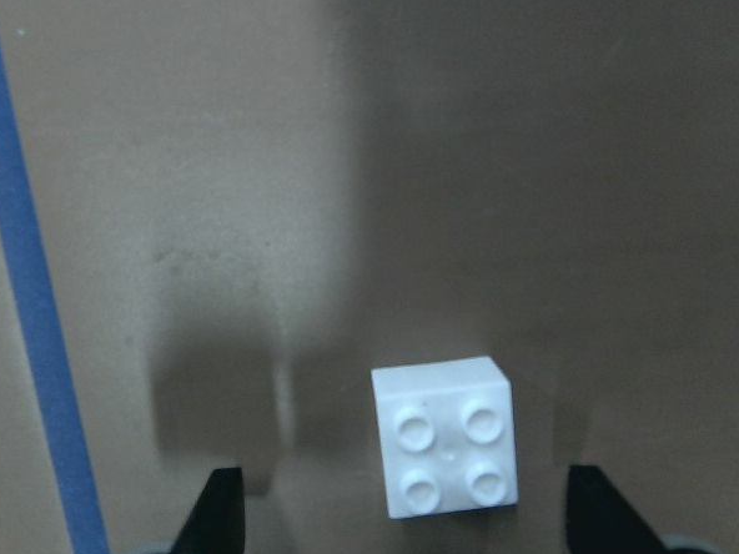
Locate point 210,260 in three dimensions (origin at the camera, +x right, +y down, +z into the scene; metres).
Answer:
(-0.041, -0.004, 0.150)

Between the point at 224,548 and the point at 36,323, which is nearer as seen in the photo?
the point at 224,548

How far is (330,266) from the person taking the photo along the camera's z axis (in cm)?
15.2

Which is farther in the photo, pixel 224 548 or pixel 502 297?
pixel 502 297

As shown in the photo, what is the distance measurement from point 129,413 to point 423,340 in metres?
0.082

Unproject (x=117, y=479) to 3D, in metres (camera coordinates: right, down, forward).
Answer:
(-0.070, 0.056, 0.160)

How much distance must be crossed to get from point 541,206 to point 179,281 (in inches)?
3.80

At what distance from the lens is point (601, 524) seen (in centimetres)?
12.8

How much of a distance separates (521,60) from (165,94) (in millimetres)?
89

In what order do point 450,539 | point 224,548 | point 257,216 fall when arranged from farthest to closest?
point 450,539, point 257,216, point 224,548

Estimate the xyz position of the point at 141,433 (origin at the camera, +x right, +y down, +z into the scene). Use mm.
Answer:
(-62, 43, 158)

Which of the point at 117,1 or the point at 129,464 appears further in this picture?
the point at 129,464

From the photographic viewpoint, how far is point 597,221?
0.502 ft

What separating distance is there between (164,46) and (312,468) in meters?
0.117

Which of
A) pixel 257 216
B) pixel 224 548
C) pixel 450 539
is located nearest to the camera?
pixel 224 548

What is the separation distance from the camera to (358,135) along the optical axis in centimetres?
14.6

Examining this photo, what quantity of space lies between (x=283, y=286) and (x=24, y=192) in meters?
0.069

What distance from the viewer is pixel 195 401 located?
0.157 m

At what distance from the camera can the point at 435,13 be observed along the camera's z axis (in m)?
0.141

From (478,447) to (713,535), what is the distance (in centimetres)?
8.7

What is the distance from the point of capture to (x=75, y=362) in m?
0.154

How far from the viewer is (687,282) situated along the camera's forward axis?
0.516ft

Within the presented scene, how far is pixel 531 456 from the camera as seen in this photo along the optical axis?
0.166m
